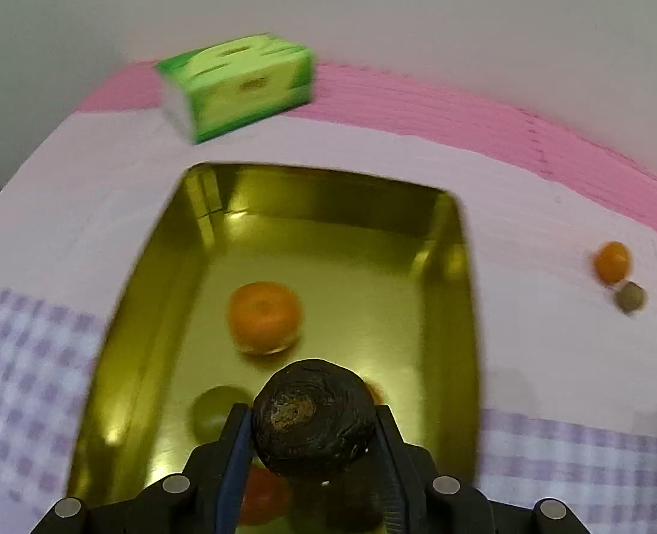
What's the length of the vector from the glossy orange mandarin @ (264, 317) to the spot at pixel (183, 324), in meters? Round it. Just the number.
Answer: 0.06
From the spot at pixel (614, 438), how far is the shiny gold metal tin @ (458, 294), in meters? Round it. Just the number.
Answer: 0.16
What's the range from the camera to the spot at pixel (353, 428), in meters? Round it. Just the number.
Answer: 0.10
